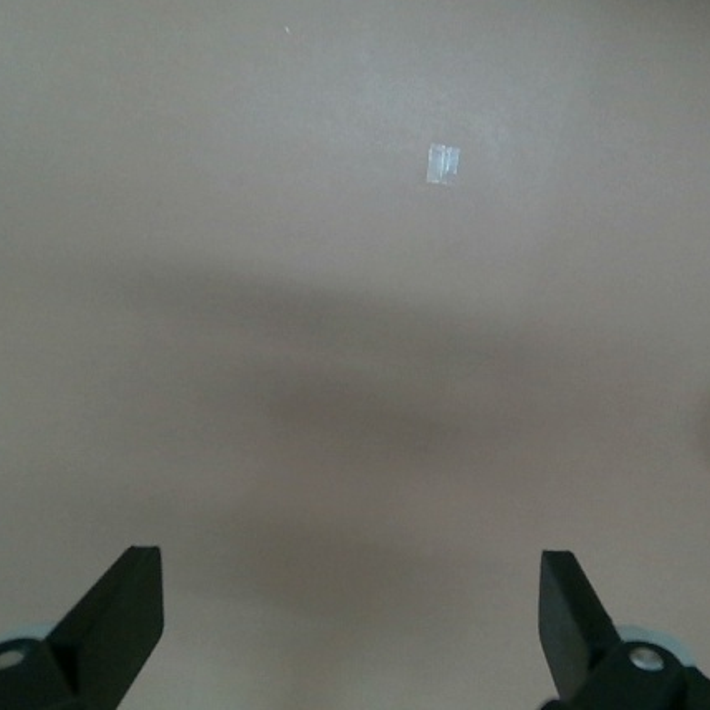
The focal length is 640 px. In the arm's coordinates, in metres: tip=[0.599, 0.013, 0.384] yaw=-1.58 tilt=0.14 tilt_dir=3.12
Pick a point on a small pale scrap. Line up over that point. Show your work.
Small pale scrap: at (439, 164)
Spot straight below the gripper: (382, 290)
Offset right in the image: about 0.049 m
Offset up in the image: about 0.104 m
Image right, in the arm's axes = (cos(yaw), sin(yaw)) = (cos(-1.58), sin(-1.58)) = (-0.009, -1.000)
Image up, in the arm's axes = (-sin(yaw), cos(yaw)) = (1.000, -0.009)
Move = offset right * image right + offset up * image up = 0.049 * (-0.009, -1.000) + 0.104 * (1.000, -0.009) = (0.104, -0.050) m
Goal = tip + move = (0.599, 0.013) + (0.104, -0.050) = (0.703, -0.037) m
Length of the move = sqrt(0.104^2 + (-0.050)^2) = 0.115 m
Lined up before the move (within 0.02 m)? 0.115 >= 0.02, so no
